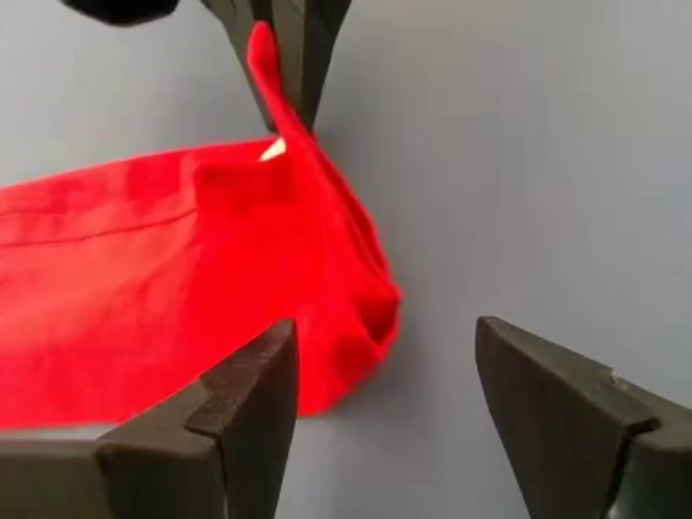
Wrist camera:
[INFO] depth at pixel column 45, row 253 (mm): 204
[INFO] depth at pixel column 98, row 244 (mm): 200
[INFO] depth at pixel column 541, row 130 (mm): 191
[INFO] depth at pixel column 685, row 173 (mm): 164
